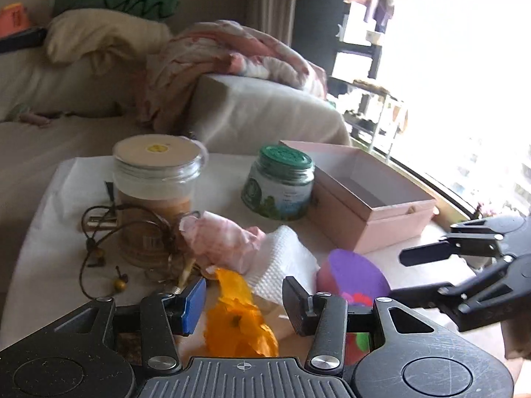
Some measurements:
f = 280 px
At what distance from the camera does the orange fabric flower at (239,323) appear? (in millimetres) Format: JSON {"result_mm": 144}
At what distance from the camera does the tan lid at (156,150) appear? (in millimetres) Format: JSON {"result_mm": 210}
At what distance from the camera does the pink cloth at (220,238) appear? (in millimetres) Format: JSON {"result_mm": 212}
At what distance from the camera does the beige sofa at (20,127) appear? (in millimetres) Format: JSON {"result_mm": 623}
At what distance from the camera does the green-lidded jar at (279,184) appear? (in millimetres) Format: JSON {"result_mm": 299}
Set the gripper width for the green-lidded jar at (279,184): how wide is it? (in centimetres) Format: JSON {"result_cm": 7.6}
